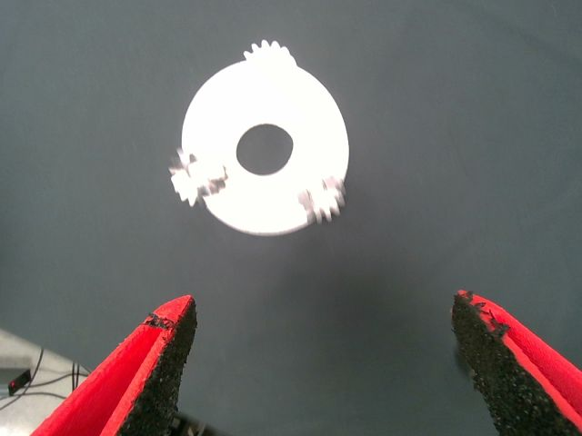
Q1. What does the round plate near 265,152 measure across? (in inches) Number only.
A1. 5.6

